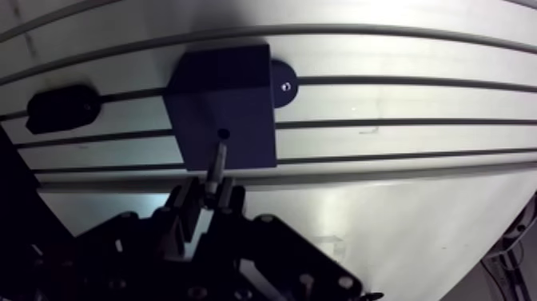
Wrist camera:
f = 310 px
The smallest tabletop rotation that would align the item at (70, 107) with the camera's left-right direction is 1 deg.
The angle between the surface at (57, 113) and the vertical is 66 deg.
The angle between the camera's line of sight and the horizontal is 47 deg.
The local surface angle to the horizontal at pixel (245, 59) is 89 deg.
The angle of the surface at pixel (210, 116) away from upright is 88 deg.
